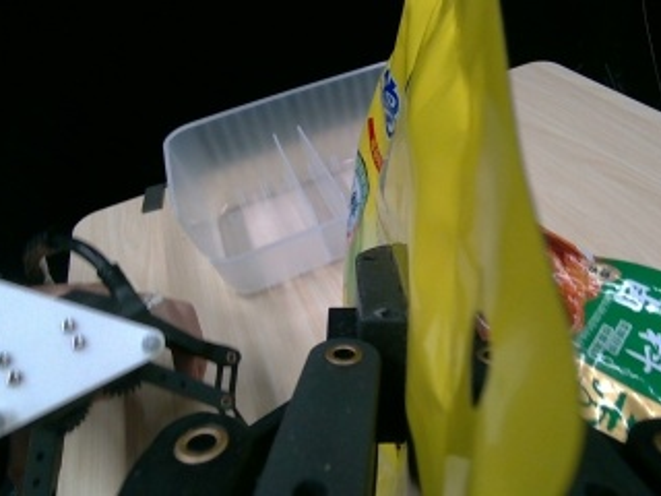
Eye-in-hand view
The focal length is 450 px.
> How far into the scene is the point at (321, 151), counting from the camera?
Approx. 458 millimeters
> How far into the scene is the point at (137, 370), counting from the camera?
Approx. 217 millimeters
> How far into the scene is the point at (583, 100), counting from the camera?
Approx. 489 millimeters
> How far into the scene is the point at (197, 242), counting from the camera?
Approx. 333 millimeters
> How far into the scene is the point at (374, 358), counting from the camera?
Approx. 72 millimeters
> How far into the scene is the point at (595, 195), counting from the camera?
Approx. 381 millimeters
